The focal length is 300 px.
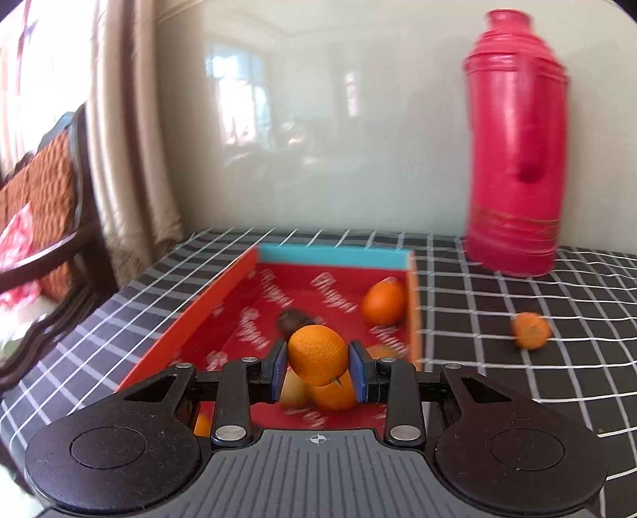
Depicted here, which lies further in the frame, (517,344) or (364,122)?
(364,122)

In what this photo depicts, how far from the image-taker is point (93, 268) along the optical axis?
0.554 m

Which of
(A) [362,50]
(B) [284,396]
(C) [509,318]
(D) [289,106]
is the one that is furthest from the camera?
(D) [289,106]

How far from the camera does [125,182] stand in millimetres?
465

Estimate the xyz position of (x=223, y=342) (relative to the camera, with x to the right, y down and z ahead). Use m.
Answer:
(-0.086, 0.061, 0.255)

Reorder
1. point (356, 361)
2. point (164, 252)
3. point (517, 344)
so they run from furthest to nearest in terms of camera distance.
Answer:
point (164, 252) → point (517, 344) → point (356, 361)

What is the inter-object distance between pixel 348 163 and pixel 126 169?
42.0 cm

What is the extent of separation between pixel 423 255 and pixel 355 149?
0.208 m

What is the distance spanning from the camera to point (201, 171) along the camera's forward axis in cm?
56.2

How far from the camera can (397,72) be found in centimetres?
37.9

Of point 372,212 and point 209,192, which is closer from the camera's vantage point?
point 372,212

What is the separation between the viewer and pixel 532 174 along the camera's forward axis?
0.854 feet

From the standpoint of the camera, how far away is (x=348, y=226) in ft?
1.713

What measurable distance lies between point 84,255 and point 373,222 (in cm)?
63.8

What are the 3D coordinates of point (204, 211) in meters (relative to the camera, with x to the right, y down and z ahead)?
(-0.245, -0.137, 0.601)

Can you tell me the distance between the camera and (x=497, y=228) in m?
0.321

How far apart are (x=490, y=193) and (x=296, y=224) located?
0.347m

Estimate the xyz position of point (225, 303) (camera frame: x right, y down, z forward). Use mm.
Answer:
(-84, 26, 261)

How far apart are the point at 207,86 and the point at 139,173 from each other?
218mm

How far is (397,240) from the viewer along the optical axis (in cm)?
44.5

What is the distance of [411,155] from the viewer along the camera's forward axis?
0.435 meters

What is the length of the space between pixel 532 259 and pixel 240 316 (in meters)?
0.355

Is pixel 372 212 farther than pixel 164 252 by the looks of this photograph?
No
